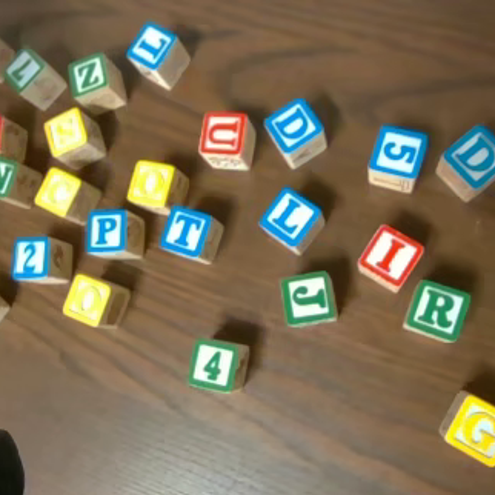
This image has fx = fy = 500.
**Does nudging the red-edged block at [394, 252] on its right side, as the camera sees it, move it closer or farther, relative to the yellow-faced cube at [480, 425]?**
Farther

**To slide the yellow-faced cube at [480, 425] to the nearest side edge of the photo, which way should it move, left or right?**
Right

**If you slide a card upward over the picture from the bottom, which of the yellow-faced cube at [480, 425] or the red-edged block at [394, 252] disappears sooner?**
The yellow-faced cube

